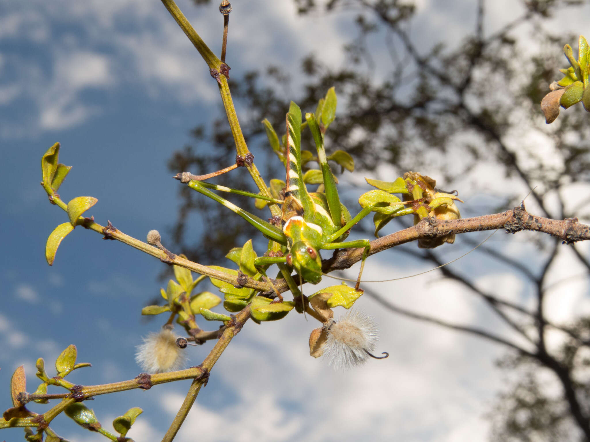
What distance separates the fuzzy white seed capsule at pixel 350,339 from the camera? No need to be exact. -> about 7 centimetres
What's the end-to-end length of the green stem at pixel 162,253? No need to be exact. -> about 3 centimetres
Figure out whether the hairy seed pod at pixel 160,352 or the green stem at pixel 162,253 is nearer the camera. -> the green stem
